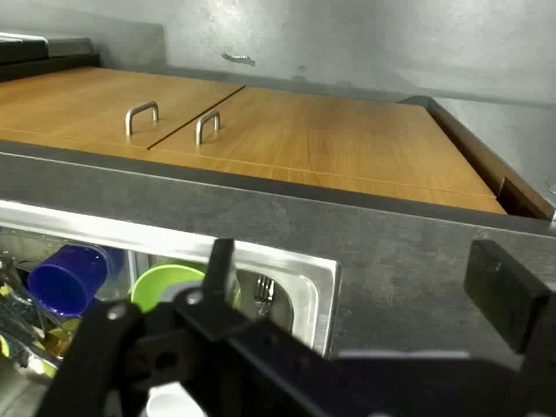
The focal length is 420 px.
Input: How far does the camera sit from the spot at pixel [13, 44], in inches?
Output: approx. 39.6in
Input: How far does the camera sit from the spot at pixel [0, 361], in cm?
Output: approx. 71.8cm
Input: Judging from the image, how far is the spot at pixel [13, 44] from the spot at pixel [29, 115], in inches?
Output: approx. 17.2in
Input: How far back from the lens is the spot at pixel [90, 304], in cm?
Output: approx. 59.2cm
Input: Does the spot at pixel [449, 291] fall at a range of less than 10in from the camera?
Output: nope
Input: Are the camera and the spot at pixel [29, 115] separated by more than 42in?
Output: nope
